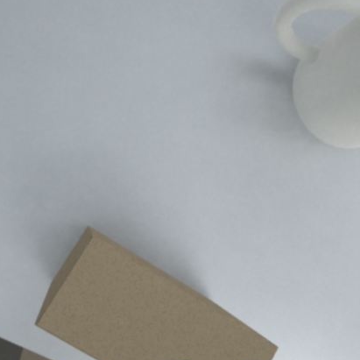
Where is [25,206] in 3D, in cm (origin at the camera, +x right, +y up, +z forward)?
(-8.4, -1.4, 26.0)

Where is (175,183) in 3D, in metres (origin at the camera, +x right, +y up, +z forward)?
(-0.003, -0.002, 0.277)

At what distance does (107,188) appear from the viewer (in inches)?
10.60

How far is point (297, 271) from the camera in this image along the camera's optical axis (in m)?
0.290

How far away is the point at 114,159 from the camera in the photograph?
0.271 m

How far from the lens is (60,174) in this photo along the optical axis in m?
0.264

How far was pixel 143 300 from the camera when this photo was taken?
17.3cm

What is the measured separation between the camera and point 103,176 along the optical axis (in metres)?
0.269

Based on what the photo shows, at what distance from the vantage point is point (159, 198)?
0.275 m

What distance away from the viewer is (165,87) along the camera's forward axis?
280mm

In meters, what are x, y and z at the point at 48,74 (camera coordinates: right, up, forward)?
(-0.074, 0.060, 0.266)

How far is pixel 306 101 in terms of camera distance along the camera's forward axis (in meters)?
0.281
